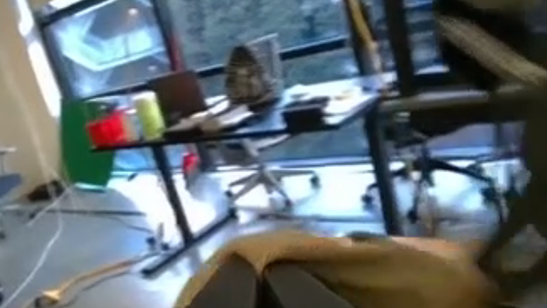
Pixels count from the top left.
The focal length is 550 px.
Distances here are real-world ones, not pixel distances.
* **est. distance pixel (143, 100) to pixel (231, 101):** 0.47 m.
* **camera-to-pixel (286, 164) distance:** 4.22 m.
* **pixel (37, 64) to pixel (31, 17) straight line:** 0.44 m.
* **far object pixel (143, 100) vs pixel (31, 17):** Pixel (31, 17).
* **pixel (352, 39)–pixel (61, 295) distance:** 2.49 m.
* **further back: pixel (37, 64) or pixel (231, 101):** Pixel (37, 64).
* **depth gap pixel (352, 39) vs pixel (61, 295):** 0.67 m.
